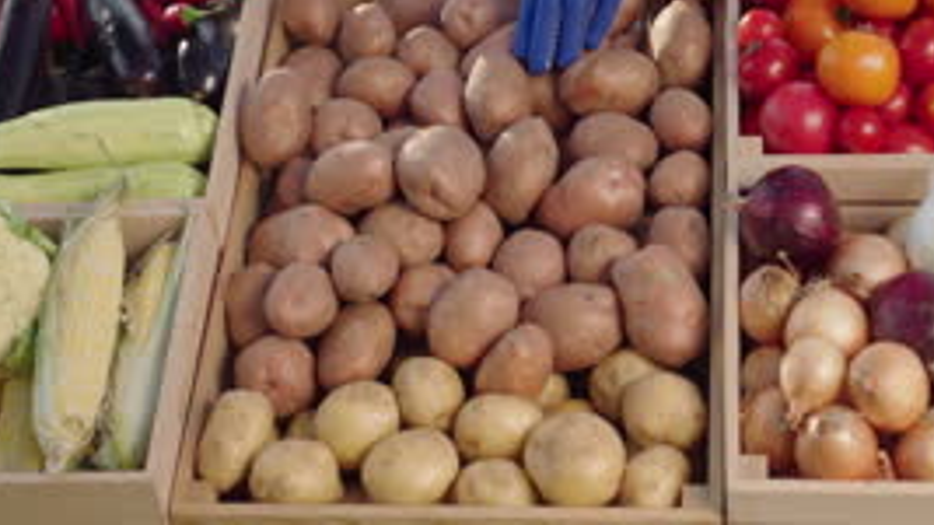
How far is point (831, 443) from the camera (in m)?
2.385
